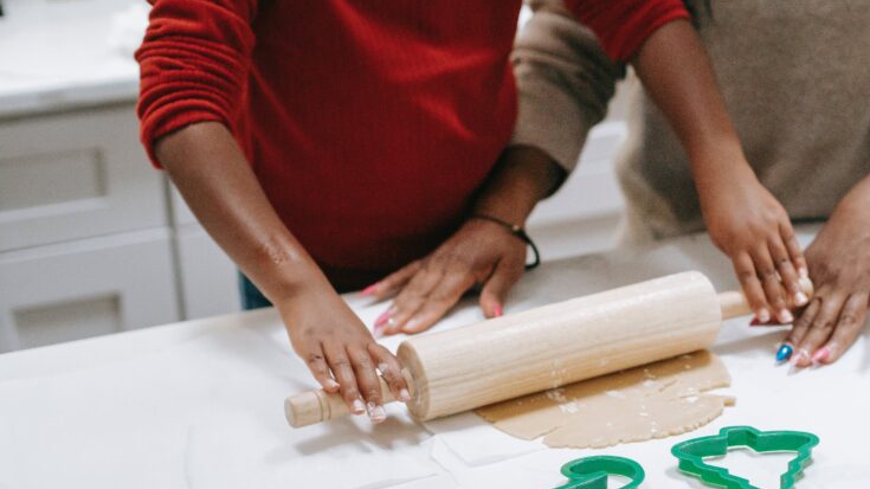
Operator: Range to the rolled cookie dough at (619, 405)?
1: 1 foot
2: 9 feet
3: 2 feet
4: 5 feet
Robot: 4
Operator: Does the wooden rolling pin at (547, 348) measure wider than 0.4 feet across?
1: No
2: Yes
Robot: 1
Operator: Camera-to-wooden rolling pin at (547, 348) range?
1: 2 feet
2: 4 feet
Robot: 2
